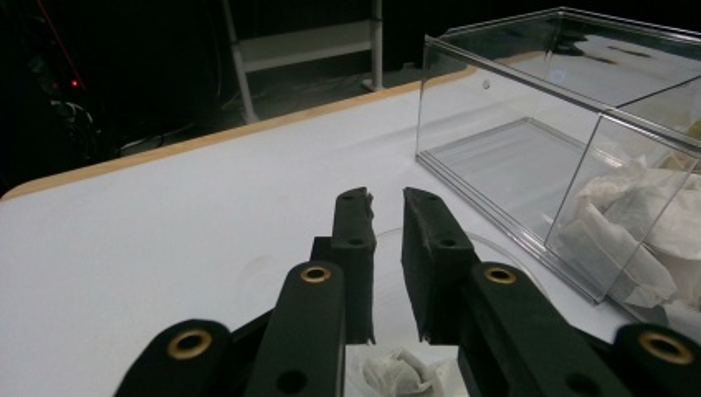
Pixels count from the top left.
pixel column 452, row 154 distance to camera: 11.6 inches
3D distance between the tea bag at column 395, row 371 and pixel column 452, row 368: 1.0 inches
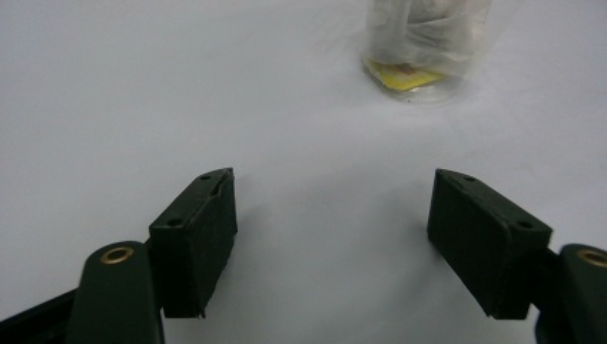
the cup at column 428, row 45 distance to camera: 5.0 inches
3D distance between pixel column 163, row 242 and the cup at column 428, row 45: 4.8 inches
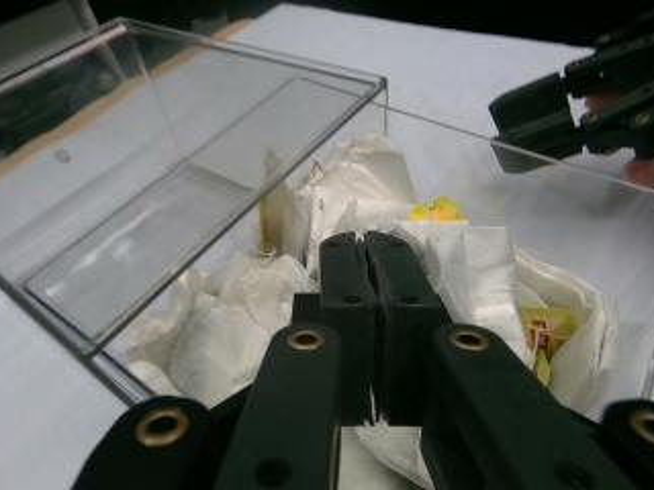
pixel column 84, row 74 distance to camera: 10.3 inches
3D distance between pixel column 150, row 301 and pixel column 597, row 217: 10.3 inches
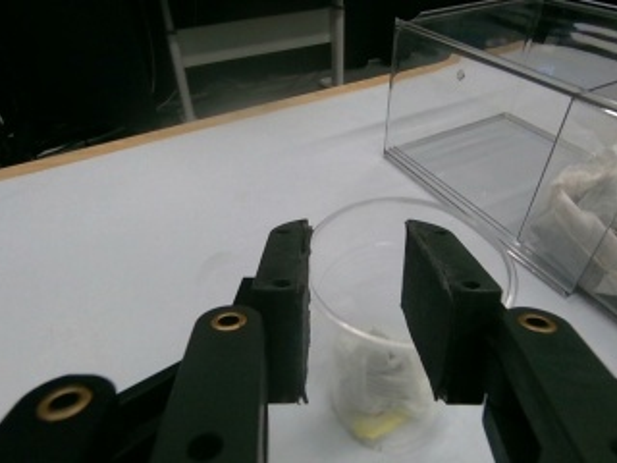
pixel column 259, row 188 distance to camera: 13.4 inches
3D distance between pixel column 33, row 242 and pixel column 484, row 164: 12.4 inches
